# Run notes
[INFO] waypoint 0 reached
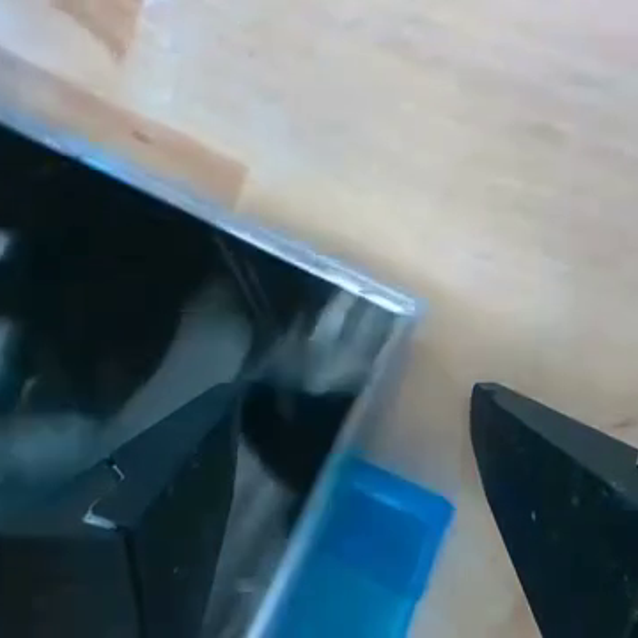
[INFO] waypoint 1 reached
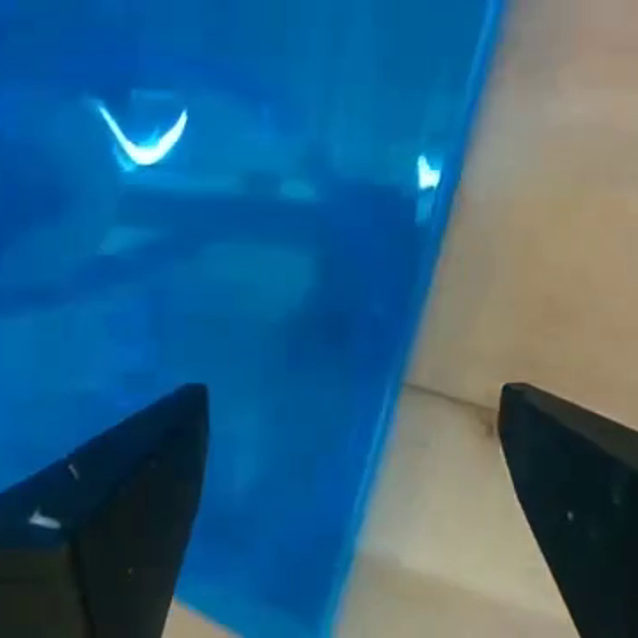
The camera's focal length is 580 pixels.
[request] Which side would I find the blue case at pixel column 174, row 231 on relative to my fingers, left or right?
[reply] Left, that's it.
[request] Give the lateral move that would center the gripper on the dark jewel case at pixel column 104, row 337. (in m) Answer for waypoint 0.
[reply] It's 0.061 meters to the left.
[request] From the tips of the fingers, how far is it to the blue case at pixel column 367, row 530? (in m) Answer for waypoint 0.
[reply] Distance is 0.025 meters.
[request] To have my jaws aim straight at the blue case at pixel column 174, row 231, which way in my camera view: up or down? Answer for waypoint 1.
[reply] Camera frame says up.
